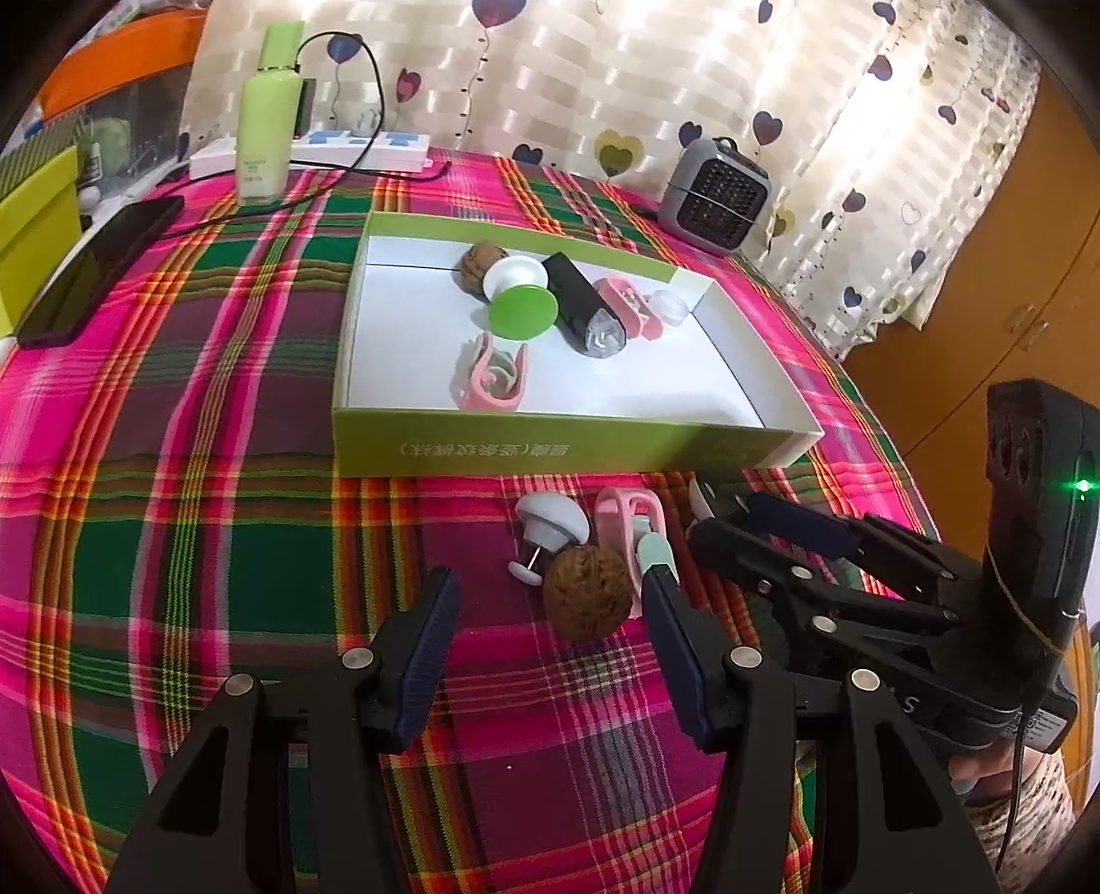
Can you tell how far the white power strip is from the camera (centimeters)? 29.4 cm.
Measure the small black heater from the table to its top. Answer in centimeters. 12.2 cm.
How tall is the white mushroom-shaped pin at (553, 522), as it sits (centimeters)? 2.2 cm.
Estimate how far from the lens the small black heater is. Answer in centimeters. 37.3 cm.
